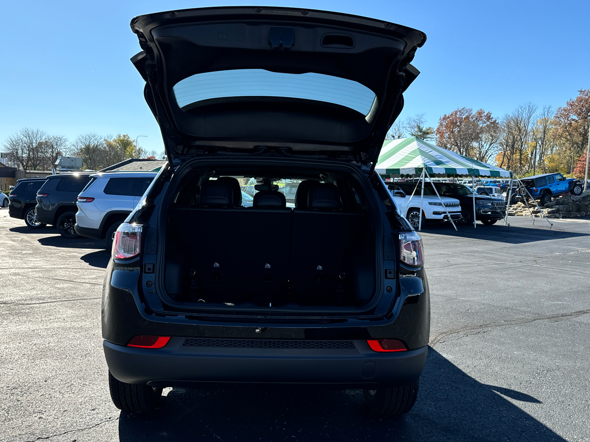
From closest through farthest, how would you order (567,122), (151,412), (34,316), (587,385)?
(151,412)
(587,385)
(34,316)
(567,122)

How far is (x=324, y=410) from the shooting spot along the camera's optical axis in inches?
122

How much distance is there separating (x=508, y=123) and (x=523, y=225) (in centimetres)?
4906

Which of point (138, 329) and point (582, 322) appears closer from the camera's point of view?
point (138, 329)

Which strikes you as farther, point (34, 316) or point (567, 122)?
point (567, 122)

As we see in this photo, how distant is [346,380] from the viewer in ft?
7.93

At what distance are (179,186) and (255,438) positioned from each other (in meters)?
1.65

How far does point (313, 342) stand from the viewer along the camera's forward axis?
8.00 feet

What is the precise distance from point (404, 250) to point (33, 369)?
293 centimetres

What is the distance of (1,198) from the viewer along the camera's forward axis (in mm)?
29522

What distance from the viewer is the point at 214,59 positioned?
2833 mm

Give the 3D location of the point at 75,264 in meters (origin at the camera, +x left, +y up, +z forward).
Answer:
(4.01, -0.80, 8.51)

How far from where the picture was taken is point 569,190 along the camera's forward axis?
98.6 ft

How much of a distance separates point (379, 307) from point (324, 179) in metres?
2.06

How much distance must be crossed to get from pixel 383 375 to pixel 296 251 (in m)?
1.35

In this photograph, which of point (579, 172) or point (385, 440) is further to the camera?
point (579, 172)

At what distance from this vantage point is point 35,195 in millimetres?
14568

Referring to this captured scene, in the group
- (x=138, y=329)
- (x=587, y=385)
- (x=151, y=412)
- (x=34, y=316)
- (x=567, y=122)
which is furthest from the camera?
(x=567, y=122)

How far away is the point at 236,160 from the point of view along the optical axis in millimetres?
3215

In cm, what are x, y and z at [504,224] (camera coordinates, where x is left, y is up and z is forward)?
(-921, -14, 2110)

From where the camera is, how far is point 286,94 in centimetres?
309

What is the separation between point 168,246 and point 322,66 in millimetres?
1485

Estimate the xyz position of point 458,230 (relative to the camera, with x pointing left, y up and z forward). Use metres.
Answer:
(-6.24, -0.35, 18.22)
